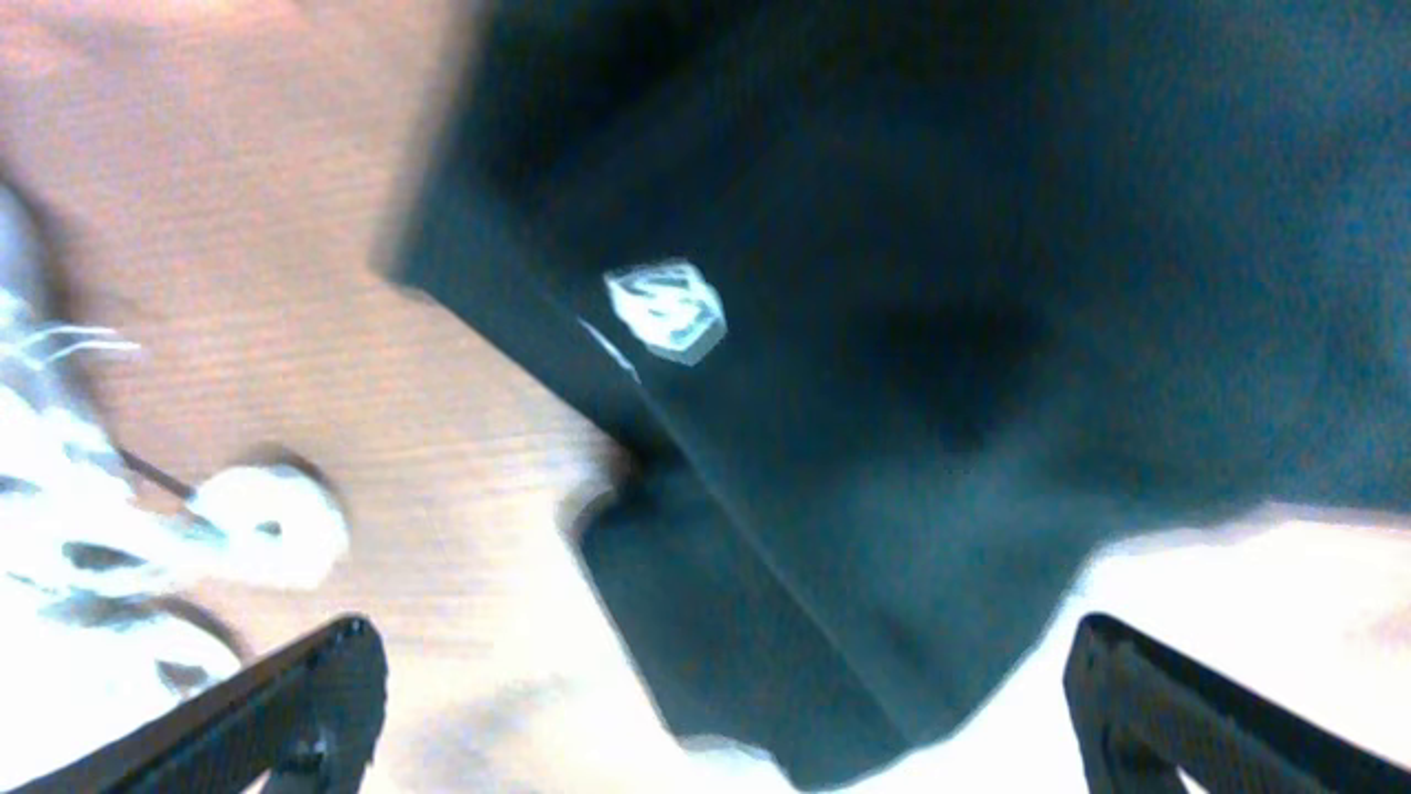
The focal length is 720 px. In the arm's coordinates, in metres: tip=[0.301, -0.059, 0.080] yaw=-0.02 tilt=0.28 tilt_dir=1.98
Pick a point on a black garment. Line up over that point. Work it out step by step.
Black garment: pixel (1037, 212)
Where the gripper would land: (744, 481)
Error right in the picture ≈ 0.062 m
Error up in the picture ≈ 0.061 m
Picture right, in the arm's axes = (cos(yaw), sin(yaw)) = (cos(-0.02), sin(-0.02)) = (1.000, -0.020)
Picture up, in the arm's axes = (-sin(yaw), cos(yaw)) = (0.020, 1.000)
Move = error right × picture right + error up × picture up = 0.062 × (1.000, -0.020) + 0.061 × (0.020, 1.000) = (0.063, 0.060) m
New position = tip + move = (0.301, -0.059) + (0.063, 0.060) = (0.364, 0.001) m
Length of the move = √(0.063² + 0.060²) = 0.087 m
Already lined up (within 0.02 m)? 0.087 ≥ 0.02, so no
